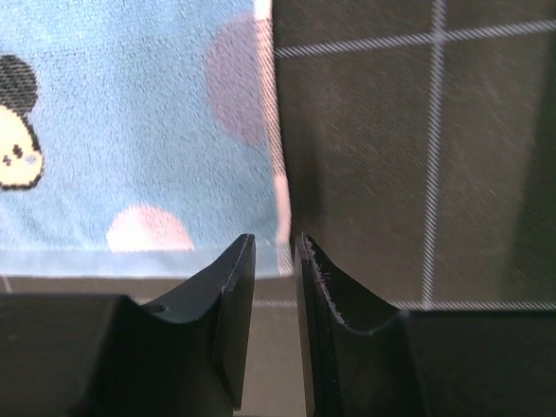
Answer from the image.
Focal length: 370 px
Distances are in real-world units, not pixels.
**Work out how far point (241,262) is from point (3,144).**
13.6 cm

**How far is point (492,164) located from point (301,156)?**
7.2 cm

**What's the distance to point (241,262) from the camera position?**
11.1 cm

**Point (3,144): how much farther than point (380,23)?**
3.9 cm

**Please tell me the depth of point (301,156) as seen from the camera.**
15.0 cm

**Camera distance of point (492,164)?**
13.8 cm

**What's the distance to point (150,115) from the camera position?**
15.4 cm

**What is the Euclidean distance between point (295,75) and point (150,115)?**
6.3 cm

